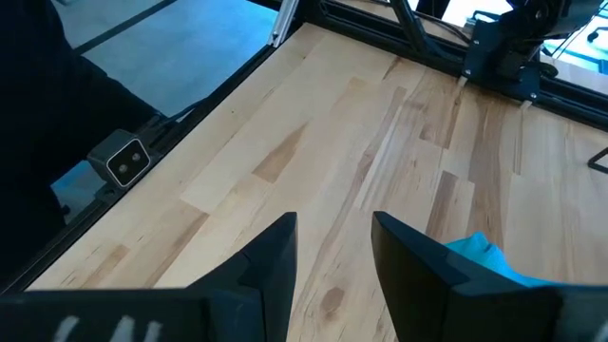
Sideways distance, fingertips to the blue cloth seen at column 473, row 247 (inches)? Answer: For the blue cloth seen at column 473, row 247: 6.4 in right.
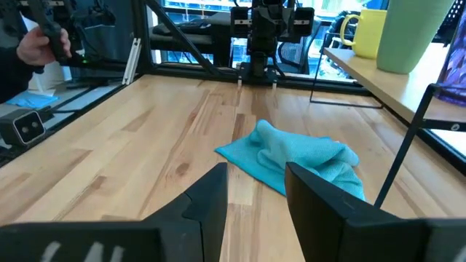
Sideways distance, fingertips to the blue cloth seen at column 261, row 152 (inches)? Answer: For the blue cloth seen at column 261, row 152: 1.1 in right.
